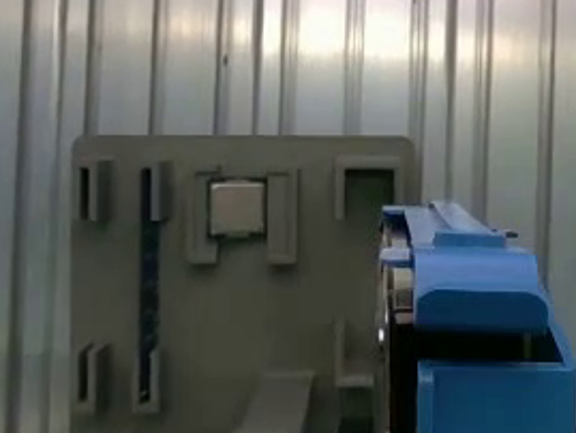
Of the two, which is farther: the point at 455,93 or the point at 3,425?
the point at 3,425

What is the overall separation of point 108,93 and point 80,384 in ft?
0.565

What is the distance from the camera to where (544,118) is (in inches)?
20.11

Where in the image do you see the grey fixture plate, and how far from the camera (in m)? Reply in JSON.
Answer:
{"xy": [125, 314], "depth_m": 0.532}

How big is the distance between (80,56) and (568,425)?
472 mm

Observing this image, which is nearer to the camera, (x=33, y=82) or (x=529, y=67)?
(x=529, y=67)

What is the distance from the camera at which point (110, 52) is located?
532 millimetres

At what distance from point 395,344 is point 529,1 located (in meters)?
0.434

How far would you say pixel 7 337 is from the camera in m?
0.551

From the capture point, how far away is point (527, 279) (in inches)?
4.50

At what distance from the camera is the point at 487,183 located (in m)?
0.515

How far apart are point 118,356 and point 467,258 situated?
436mm

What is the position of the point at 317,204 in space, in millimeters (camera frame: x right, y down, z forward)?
(19, -8, 516)

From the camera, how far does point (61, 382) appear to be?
0.550 metres

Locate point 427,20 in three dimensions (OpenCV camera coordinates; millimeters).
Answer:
(86, -121, 512)

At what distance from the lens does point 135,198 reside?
0.525m

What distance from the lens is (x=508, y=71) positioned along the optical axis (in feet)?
1.668

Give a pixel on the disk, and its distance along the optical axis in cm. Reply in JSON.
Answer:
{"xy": [476, 399], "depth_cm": 11.0}
